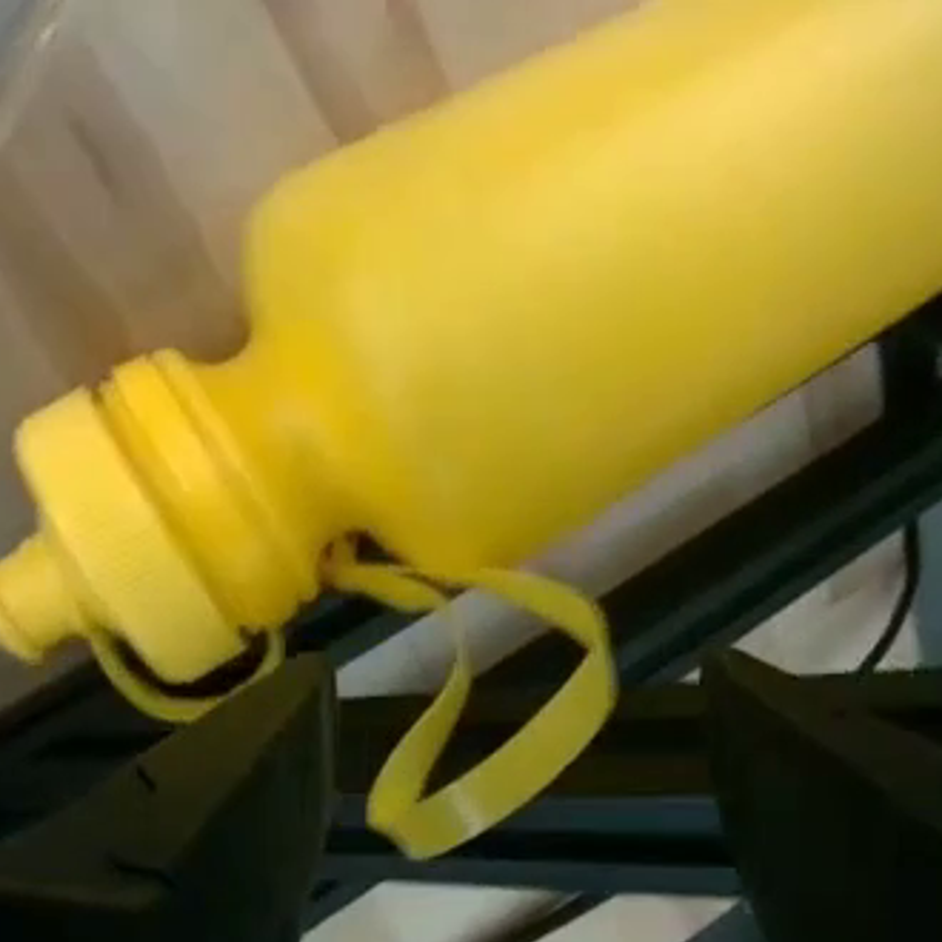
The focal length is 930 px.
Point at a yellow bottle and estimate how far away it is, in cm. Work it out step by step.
Position in the image: (569, 269)
Opposite edges: (425, 112), (611, 501)
Apparent size = √((611 − 425)² + (501 − 112)²) = 431 px
Real size ≈ 6.7 cm
Depth = focal length × real size / apparent size = 930 × 6.7 / 431 = 14.5 cm
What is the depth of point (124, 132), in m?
0.16
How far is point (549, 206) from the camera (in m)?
0.13
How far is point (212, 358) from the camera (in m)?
0.17
